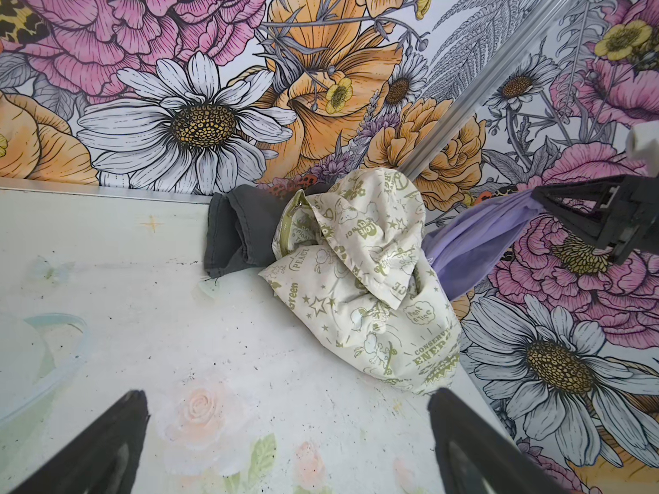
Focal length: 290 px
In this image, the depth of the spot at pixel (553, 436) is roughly 26.1 inches.
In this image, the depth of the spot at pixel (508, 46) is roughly 26.4 inches.
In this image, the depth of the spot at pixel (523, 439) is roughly 27.4 inches.
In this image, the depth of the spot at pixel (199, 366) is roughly 13.9 inches.
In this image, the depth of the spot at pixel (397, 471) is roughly 17.2 inches.
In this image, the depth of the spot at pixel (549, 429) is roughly 26.3 inches.
